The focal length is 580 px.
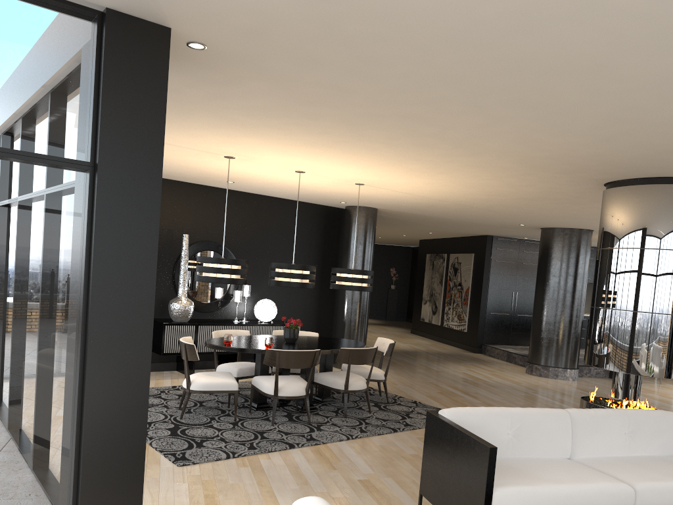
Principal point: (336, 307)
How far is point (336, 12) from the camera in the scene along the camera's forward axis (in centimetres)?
247

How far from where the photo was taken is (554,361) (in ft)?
34.6

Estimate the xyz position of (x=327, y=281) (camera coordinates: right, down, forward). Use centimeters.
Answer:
(-15, -47, 1007)

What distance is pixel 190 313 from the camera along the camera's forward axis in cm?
800

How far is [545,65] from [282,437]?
3.93 metres

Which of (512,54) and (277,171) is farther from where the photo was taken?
(277,171)

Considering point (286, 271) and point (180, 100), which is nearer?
point (180, 100)

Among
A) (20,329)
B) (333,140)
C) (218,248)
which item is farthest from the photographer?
(218,248)

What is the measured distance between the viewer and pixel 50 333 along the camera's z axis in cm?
271

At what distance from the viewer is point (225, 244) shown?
879 centimetres

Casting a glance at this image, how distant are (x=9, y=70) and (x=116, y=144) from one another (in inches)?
20.1

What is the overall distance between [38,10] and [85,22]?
0.20 meters

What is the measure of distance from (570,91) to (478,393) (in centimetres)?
598

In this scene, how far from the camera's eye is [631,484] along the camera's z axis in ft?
11.6

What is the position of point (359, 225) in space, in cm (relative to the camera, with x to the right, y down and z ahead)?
(39, -137, 959)

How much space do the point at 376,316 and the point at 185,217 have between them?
44.3ft

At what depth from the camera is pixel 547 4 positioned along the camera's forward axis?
2254 mm

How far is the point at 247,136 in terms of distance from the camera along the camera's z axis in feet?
16.5

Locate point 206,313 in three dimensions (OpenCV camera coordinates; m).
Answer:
(-1.95, 0.08, 8.71)

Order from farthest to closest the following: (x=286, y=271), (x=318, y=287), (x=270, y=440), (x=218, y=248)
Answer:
(x=318, y=287) → (x=218, y=248) → (x=286, y=271) → (x=270, y=440)

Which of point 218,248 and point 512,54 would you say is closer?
point 512,54

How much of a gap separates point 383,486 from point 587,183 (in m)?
3.74

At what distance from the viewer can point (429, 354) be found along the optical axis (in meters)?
12.6
